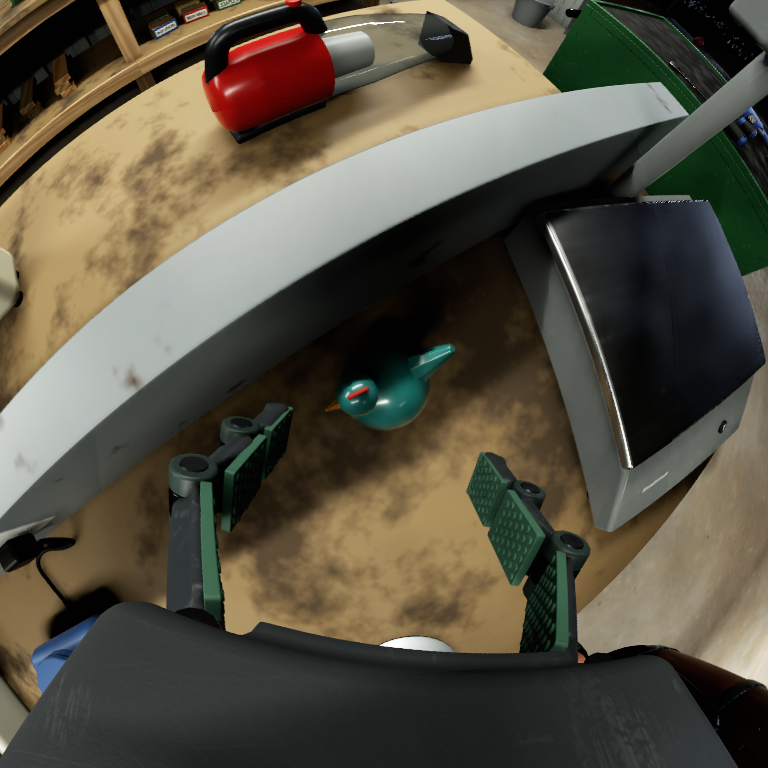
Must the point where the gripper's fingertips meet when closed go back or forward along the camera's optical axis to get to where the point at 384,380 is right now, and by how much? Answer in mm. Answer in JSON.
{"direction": "forward", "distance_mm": 115}

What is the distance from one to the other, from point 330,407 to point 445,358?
9.3cm

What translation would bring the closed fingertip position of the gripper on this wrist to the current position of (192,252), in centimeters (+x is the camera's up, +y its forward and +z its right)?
(11.3, 1.8, -11.0)

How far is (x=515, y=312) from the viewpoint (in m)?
0.364

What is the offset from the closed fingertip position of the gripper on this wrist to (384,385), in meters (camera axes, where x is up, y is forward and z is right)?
(0.036, 0.115, 0.001)

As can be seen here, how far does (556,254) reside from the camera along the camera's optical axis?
26.7 centimetres

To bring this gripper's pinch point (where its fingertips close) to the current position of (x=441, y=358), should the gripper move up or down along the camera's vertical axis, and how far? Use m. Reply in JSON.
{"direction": "up", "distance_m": 0.057}

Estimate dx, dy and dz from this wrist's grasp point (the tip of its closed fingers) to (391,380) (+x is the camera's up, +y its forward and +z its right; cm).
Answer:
(4.0, 11.5, 0.6)

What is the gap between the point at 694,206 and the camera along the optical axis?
0.300m

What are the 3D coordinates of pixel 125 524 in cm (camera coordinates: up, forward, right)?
(-14.5, 29.6, -26.6)

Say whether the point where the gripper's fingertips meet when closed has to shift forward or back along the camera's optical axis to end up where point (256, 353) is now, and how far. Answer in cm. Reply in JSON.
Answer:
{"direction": "forward", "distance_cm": 9.4}

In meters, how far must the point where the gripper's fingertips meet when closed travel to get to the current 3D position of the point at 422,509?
0.190

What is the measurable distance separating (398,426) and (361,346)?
73 mm

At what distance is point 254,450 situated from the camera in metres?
0.122

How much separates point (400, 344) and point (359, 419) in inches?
2.75

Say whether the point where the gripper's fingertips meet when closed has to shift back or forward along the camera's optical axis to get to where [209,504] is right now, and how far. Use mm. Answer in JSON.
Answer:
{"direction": "back", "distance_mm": 81}

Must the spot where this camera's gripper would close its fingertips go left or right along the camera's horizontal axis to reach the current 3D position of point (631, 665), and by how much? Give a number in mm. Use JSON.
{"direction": "right", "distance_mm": 40}

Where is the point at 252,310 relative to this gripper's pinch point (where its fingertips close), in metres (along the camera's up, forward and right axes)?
(0.077, 0.021, -0.070)

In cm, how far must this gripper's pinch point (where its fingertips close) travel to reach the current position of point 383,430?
14.6

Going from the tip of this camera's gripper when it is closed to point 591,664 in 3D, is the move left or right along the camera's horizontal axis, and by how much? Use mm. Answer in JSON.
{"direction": "right", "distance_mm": 34}
